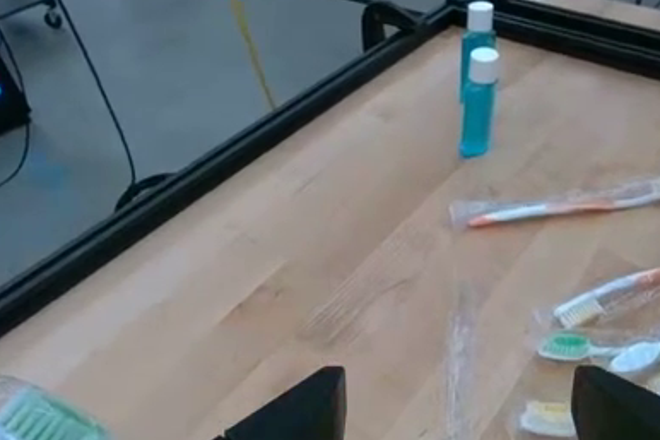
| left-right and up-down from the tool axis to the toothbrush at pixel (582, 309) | 10.9 cm to the right and 8.7 cm down |
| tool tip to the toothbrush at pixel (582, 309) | 29.1 cm |
